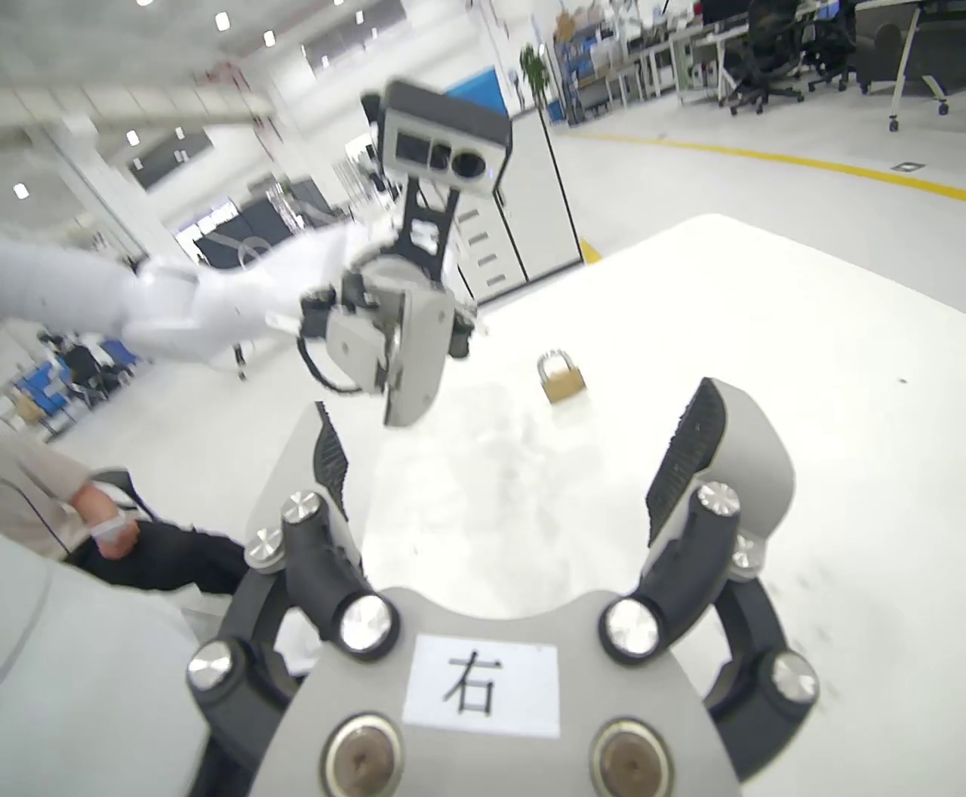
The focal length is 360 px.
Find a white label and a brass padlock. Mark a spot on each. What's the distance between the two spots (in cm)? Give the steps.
White label: pixel (464, 684), depth ≈ 5.1 cm
Brass padlock: pixel (564, 383), depth ≈ 39.5 cm
Gap across the image ≈ 9.5 cm
Depth gap = 39.5 − 5.1 = 34.4 cm
Total distance = √(gap across the image² + depth gap²) = √(9.5² + 34.4²) = 35.7 cm
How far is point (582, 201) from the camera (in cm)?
311.6
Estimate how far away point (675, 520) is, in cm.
7.2
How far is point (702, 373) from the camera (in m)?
0.343
